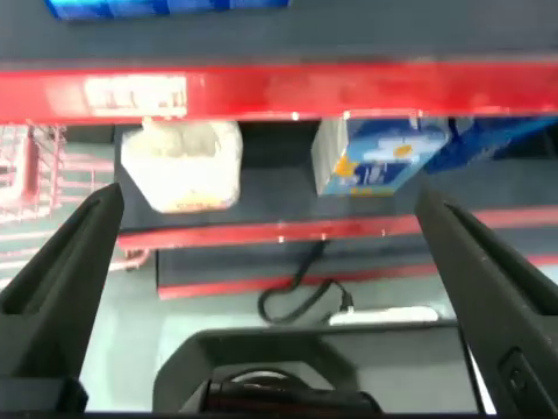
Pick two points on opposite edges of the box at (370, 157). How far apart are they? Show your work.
Actual span ≈ 18.8 cm
Opposite edges: (312, 157), (431, 157)
Apparent span = 431 - 312 = 119 px
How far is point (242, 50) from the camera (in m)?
0.26
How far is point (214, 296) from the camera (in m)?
1.16
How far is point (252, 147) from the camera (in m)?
0.69
